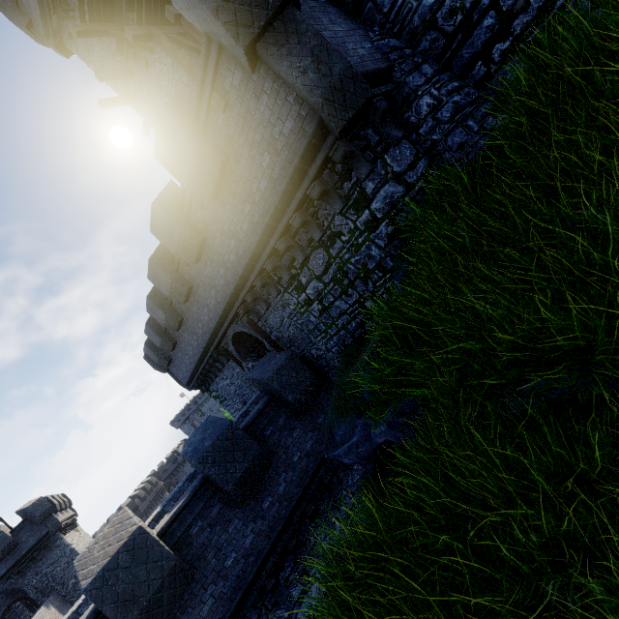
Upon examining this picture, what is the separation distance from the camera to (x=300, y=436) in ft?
33.1

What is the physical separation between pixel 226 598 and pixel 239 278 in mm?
8381

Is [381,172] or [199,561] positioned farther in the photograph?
[199,561]

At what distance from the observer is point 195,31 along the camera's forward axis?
345 inches

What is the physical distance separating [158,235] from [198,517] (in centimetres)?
838

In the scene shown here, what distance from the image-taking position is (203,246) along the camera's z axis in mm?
9945

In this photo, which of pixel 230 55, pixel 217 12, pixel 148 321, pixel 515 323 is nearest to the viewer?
pixel 515 323

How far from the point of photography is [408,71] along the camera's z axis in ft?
21.5

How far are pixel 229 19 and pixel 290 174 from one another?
2565 mm

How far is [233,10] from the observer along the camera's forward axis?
4973 mm

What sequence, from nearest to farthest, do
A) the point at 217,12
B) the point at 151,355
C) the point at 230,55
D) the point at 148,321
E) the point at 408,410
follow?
the point at 408,410 → the point at 217,12 → the point at 230,55 → the point at 148,321 → the point at 151,355

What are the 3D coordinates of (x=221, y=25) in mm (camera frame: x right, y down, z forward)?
(-1423, -4615, 5031)

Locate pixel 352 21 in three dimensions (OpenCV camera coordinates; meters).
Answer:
(0.94, -6.25, 6.73)

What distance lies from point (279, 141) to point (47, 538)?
3737cm

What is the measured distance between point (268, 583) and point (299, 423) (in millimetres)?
4115

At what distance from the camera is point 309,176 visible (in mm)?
6520

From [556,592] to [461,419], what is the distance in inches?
54.0

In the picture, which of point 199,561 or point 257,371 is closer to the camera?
point 199,561

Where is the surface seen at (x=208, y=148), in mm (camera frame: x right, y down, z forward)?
(-2317, -3691, 7094)

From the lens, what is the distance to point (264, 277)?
993 centimetres

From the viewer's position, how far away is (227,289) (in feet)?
35.5

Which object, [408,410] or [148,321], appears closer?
[408,410]

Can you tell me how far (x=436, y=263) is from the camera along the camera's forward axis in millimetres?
4297
